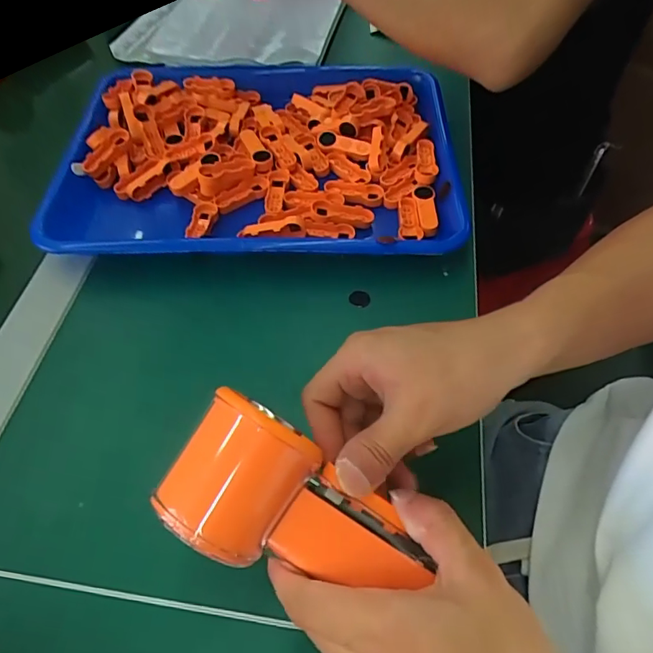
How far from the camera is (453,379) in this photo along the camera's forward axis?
0.724 feet

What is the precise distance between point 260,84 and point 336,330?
0.28m

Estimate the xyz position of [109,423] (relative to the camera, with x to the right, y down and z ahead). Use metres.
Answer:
(-0.138, 0.062, 0.313)

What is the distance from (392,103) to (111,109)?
0.842 ft

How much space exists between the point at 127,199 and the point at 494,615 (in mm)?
385

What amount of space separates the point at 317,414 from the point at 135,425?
0.14 m

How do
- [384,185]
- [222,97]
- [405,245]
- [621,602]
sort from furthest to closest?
[222,97]
[384,185]
[405,245]
[621,602]

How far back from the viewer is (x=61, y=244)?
359 mm

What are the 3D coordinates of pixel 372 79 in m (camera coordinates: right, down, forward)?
(0.044, -0.237, 0.472)

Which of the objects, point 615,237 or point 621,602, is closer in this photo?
point 621,602

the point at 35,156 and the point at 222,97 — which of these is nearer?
the point at 222,97

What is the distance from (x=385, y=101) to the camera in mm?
458

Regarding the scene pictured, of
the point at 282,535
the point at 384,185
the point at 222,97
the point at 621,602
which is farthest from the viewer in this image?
the point at 222,97

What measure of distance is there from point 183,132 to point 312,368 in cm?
26.0

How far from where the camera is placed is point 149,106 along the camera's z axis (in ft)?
1.41

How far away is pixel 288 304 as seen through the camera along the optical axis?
1.173 feet

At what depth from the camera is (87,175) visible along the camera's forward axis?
409 millimetres

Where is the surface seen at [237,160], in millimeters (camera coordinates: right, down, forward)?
(-75, -140, 416)

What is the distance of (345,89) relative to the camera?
18.19 inches

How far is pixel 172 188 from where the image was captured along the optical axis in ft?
1.33

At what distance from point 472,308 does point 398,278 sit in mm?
60

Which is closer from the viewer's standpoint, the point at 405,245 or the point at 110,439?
the point at 110,439

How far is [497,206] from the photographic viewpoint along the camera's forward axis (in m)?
0.69
